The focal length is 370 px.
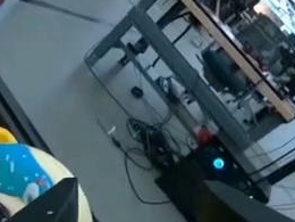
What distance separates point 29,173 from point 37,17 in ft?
8.687

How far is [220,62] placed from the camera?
3.237 m

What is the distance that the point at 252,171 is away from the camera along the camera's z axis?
87.65 inches

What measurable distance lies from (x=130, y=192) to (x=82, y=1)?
7.432 feet

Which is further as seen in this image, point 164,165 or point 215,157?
point 164,165

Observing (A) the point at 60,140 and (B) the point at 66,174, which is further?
(A) the point at 60,140

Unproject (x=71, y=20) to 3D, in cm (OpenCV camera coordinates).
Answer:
(-64.7, -75.6, 304.9)

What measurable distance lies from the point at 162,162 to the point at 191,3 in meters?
1.026

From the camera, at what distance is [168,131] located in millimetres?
2806

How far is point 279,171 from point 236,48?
0.935m

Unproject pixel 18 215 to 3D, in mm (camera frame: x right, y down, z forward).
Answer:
(-28, 22, 75)

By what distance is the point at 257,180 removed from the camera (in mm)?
2188

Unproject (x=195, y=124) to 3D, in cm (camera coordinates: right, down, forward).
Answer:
(34.6, 10.5, 279.3)

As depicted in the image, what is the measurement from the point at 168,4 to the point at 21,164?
2.781 m

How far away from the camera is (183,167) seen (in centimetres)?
229.0

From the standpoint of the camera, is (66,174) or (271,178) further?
(271,178)

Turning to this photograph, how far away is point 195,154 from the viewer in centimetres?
226.8

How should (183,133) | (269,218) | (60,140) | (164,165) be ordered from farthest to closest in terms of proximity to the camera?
(183,133), (164,165), (60,140), (269,218)

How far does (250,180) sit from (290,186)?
136.1cm

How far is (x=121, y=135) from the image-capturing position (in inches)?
93.07

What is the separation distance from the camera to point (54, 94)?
207.1cm

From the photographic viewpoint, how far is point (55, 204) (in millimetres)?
83

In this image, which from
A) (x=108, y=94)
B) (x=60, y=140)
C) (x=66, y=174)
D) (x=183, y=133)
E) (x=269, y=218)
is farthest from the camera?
(x=183, y=133)
